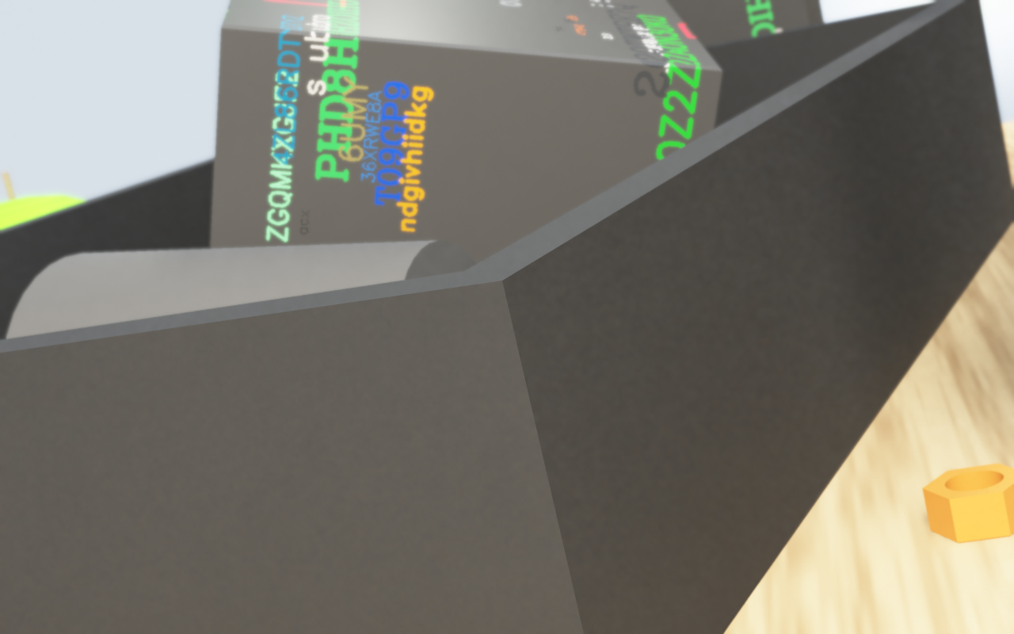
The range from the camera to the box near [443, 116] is 42.9 cm.
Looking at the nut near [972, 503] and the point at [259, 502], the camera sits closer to the point at [259, 502].
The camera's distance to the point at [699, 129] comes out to 43.5 cm.
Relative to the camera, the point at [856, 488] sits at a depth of 35.4 cm.
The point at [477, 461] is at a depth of 24.8 cm.
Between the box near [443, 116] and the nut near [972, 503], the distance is 17.4 cm.
